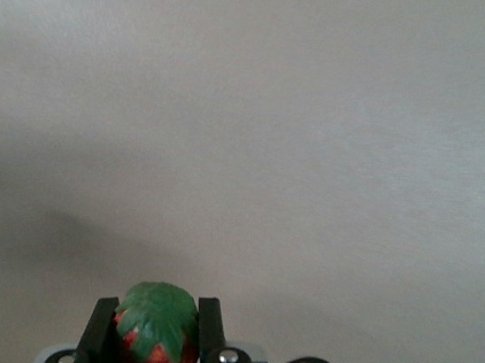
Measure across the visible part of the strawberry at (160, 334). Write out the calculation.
Physical size ~ 2.4 cm
Endpoints: (120, 336), (197, 334)
Apparent size = sqrt((197 - 120)**2 + (336 - 334)**2) = 77 px
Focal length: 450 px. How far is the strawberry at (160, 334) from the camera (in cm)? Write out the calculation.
Distance = focal length * physical size / apparent size = 450 * 2.4 / 77 = 14.0 cm
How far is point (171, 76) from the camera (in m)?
0.27
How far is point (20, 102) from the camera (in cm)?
27.9
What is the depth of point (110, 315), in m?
0.15
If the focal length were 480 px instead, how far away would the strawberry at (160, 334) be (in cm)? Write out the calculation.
Distance = focal length * physical size / apparent size = 480 * 2.4 / 77 = 15.0 cm
